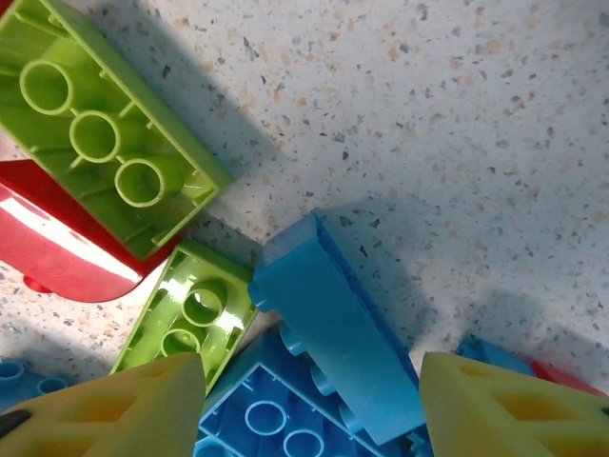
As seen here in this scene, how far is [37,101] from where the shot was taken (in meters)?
0.093

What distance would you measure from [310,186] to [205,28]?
56 millimetres

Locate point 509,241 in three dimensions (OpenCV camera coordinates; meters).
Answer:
(0.068, 0.003, 0.124)

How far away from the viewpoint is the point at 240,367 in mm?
119

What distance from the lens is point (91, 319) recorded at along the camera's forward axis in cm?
13.2

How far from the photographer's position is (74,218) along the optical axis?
0.309ft

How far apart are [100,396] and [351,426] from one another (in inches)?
2.78

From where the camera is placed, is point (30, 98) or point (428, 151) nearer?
point (30, 98)

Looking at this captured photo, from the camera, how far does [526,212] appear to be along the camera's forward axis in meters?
0.121

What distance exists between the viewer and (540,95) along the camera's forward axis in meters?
0.112

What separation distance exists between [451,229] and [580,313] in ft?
0.190

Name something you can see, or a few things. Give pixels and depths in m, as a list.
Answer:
- light blue lego (338, 333): 0.097 m

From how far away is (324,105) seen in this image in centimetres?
11.3

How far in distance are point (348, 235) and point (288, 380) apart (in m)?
0.049

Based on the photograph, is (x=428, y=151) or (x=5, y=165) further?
(x=428, y=151)

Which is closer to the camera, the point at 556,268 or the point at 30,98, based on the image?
the point at 30,98

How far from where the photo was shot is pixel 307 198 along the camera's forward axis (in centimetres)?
12.1

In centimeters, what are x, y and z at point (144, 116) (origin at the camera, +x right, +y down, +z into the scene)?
(-4.5, -3.2, 10.3)
